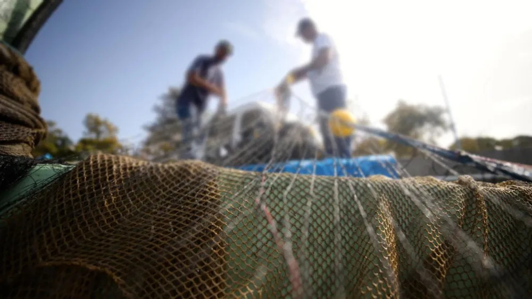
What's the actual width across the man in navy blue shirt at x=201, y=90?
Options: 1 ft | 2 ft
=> 2 ft
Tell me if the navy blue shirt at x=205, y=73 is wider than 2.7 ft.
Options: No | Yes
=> No
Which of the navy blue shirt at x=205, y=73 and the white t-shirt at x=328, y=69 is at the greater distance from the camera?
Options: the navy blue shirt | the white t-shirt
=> the navy blue shirt
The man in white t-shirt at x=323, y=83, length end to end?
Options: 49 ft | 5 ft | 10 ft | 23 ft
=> 5 ft
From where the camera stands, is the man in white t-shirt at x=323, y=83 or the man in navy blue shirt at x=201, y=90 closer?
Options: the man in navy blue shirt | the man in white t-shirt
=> the man in white t-shirt
